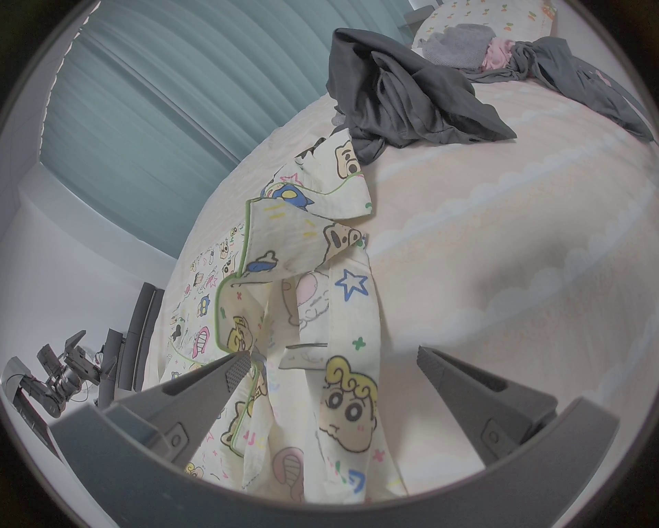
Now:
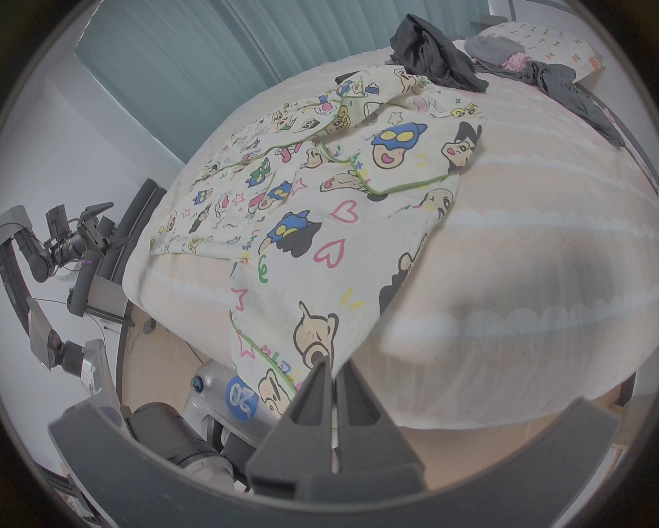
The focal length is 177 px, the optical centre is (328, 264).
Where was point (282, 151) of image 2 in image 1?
hidden
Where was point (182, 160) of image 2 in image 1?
[172, 256]
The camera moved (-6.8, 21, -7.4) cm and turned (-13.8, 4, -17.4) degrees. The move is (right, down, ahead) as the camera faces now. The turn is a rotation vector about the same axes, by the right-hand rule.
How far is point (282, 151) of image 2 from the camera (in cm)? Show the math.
Match in image 1: hidden, so can't triangulate
Estimated depth: about 23.5 cm
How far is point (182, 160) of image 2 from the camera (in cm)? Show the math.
Match in image 1: (172, 256)
Lens distortion: too large to triangulate
Estimated depth: about 168.5 cm
